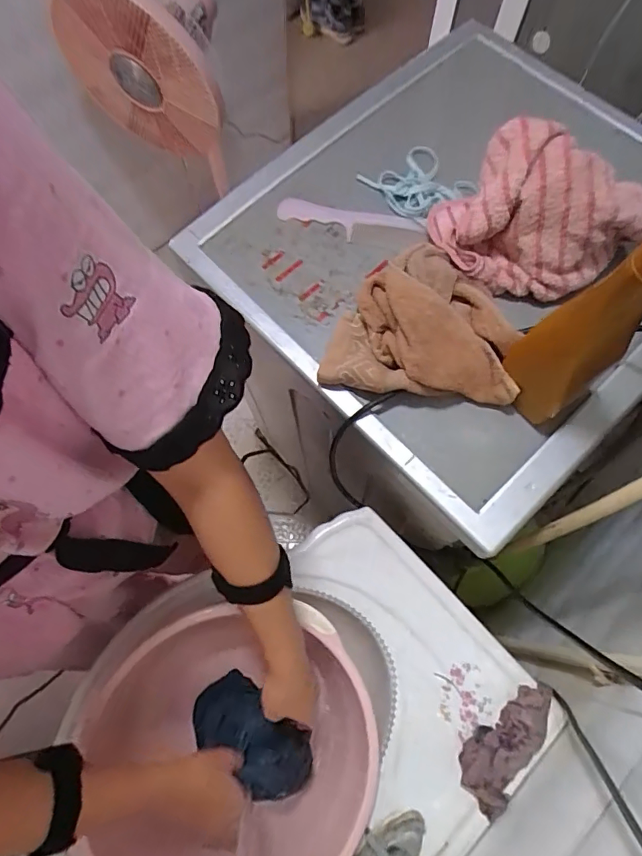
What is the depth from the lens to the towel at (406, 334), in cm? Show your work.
Edges: (332, 335), (521, 335)
True size across the line of sight: about 21.8 cm
Apparent size = 521 - 332 = 189 px
Focal length: about 500 px
Depth = focal length * true size / apparent size = 500 * 21.8 / 189 = 57.7 cm
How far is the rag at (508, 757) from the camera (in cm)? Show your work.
Edges: (548, 688), (479, 808)
True size across the line of sight: about 15.6 cm
Apparent size = sqrt((548 - 479)^2 + (808 - 688)^2) = 138 px
Depth = focal length * true size / apparent size = 500 * 15.6 / 138 = 56.5 cm
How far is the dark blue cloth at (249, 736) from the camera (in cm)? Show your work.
Edges: (202, 690), (304, 787)
True size across the line of sight: about 16.7 cm
Apparent size = sqrt((304 - 202)^2 + (787 - 690)^2) = 141 px
Depth = focal length * true size / apparent size = 500 * 16.7 / 141 = 59.2 cm
